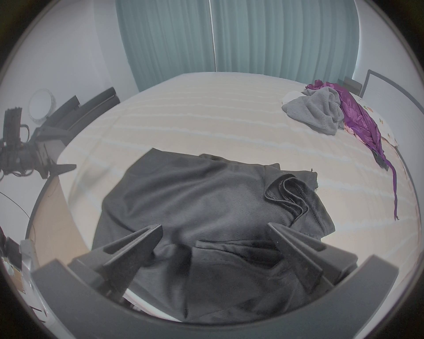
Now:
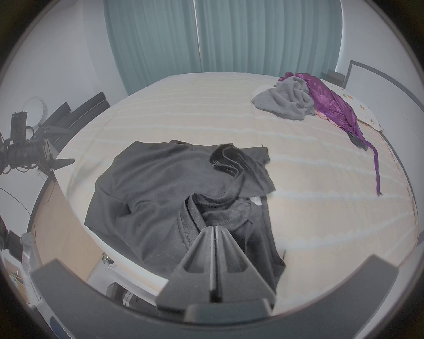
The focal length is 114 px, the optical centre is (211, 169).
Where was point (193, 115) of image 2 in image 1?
[221, 119]
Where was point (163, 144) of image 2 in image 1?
[192, 158]
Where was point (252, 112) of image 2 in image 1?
[286, 121]
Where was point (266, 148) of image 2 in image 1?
[316, 173]
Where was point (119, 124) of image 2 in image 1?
[130, 123]
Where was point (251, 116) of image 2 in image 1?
[287, 127]
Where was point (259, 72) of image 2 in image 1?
[276, 75]
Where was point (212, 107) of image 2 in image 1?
[241, 111]
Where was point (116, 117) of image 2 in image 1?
[128, 114]
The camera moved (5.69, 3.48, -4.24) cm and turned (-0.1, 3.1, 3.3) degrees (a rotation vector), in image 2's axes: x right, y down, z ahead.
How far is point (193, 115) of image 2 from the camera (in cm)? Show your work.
In image 1: (221, 119)
Lens distortion: too large to triangulate
Depth by eye ≈ 32.6 cm
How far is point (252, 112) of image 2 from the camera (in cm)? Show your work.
In image 1: (286, 121)
Lens distortion: too large to triangulate
Depth by eye ≈ 31.7 cm
